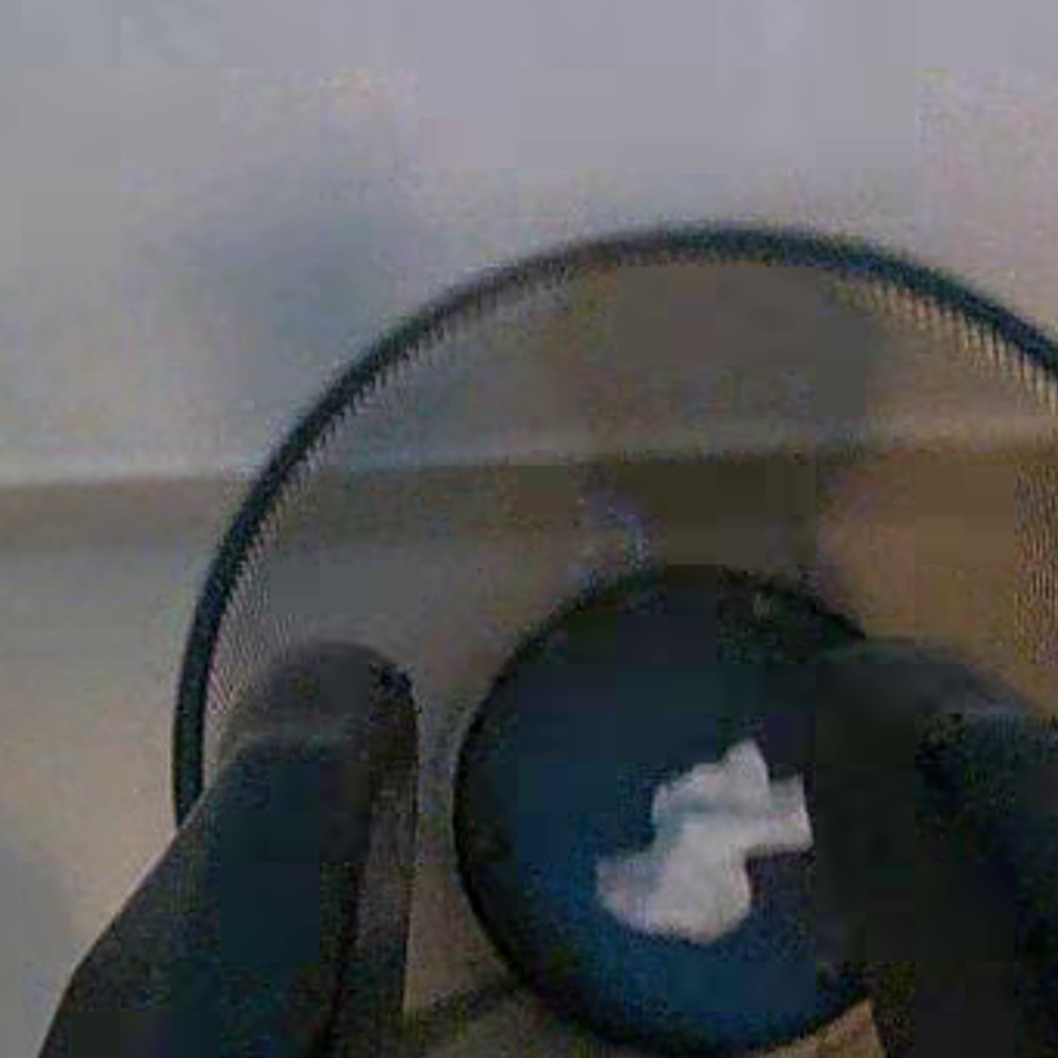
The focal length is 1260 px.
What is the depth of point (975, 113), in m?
0.28
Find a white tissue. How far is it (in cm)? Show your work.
Pixel: (721, 814)
Edges: (635, 928), (768, 776)
Apparent size = √((768 - 635)² + (928 - 776)²) = 202 px
Actual size ≈ 8.8 cm
Distance = focal length × actual size / apparent size = 1260 × 8.8 / 202 = 54.9 cm
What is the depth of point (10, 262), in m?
0.35
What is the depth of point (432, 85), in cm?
27.3
